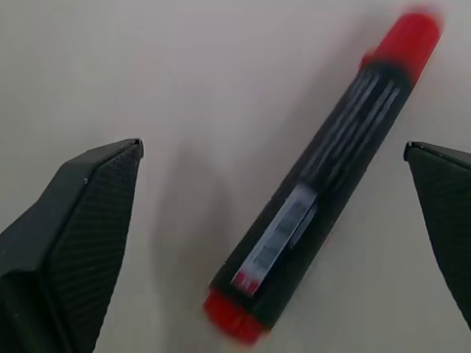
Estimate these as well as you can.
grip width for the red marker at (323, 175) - 1.8 cm
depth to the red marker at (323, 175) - 10.9 cm
